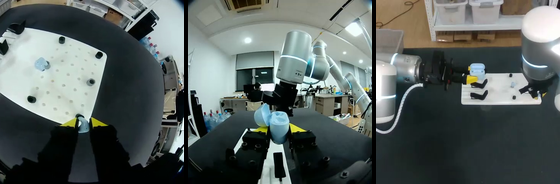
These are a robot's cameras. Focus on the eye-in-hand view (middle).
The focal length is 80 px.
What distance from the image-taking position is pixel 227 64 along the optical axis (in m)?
2.506

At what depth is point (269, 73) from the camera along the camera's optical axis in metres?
2.961

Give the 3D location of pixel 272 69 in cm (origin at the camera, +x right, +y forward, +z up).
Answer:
(-29.5, 296.9, 85.0)

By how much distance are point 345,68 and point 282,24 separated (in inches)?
144.99

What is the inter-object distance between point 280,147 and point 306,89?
7.412ft

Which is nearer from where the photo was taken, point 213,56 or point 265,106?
point 265,106

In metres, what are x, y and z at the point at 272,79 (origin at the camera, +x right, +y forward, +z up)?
(-0.276, 2.959, 0.461)

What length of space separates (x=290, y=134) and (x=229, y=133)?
330 mm

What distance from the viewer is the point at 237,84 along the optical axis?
9.415 feet

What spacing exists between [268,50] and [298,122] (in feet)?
9.858

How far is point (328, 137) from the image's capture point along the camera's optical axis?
23.4 centimetres

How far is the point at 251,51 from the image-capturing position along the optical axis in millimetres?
2696

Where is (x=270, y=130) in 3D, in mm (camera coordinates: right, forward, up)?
(-13, 100, -52)

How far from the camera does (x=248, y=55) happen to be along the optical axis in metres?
2.826

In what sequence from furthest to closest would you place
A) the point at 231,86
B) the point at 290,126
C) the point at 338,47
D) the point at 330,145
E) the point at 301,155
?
the point at 231,86 > the point at 338,47 > the point at 330,145 > the point at 290,126 > the point at 301,155

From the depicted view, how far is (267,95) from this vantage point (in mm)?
251

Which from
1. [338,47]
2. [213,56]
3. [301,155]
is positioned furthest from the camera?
[338,47]

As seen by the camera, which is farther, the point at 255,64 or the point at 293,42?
the point at 255,64

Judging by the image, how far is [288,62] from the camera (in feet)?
0.755

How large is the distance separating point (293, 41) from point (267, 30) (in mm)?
2047

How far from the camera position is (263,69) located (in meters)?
2.955

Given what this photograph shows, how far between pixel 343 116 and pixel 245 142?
6.759 feet

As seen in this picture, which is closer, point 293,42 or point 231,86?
point 293,42
